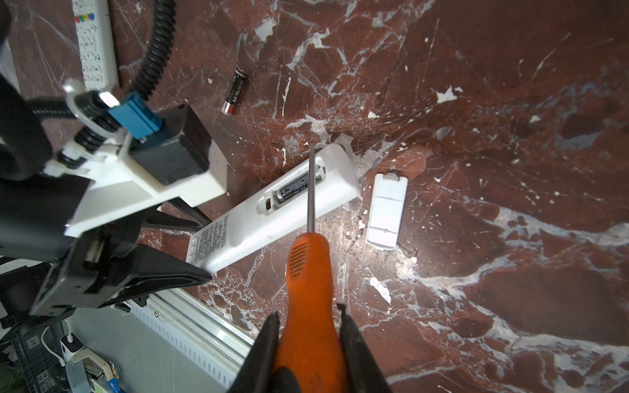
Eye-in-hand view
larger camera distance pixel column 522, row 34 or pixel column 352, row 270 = Pixel column 352, row 270
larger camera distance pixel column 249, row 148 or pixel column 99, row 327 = Pixel column 99, row 327
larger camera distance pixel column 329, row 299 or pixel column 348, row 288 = Pixel column 348, row 288
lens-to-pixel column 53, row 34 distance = 0.33 meters
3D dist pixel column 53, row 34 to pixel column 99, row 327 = 0.58 meters
